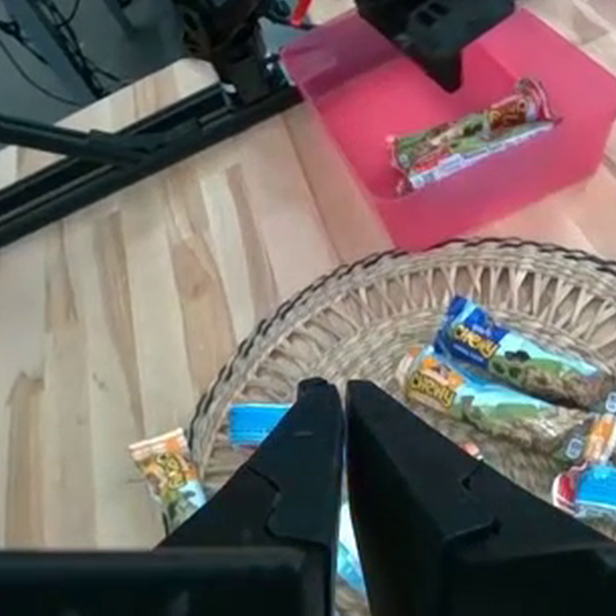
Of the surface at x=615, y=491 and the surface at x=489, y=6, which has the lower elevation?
the surface at x=615, y=491
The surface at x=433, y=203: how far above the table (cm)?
about 4.9 cm
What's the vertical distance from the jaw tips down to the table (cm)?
about 30.0 cm
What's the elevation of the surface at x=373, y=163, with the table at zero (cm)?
about 0.0 cm
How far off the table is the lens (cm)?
about 39.7 cm
